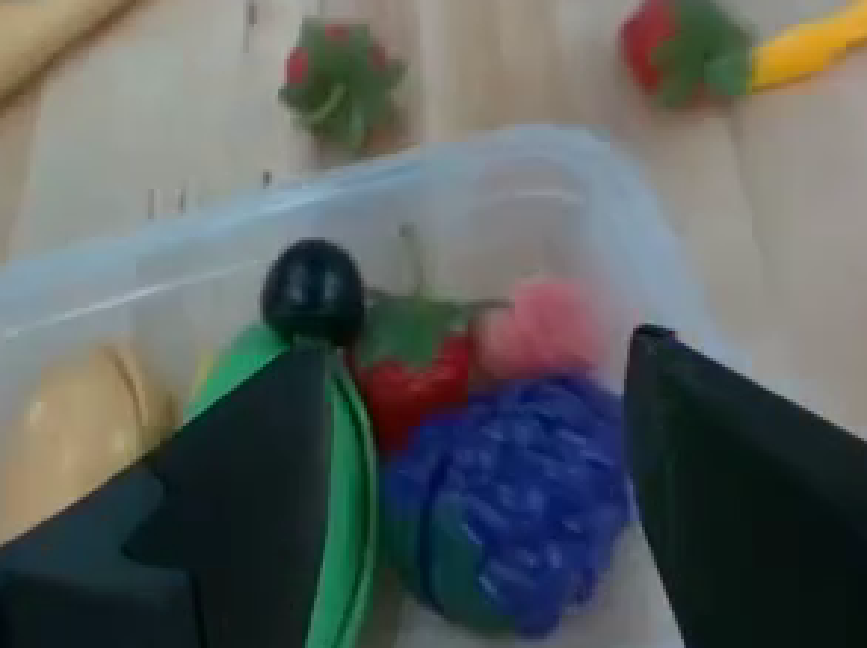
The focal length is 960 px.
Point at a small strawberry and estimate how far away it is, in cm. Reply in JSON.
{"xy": [347, 78], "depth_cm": 27.9}
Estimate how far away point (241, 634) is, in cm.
6.8
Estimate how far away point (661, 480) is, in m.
0.092
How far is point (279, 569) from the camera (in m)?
0.078
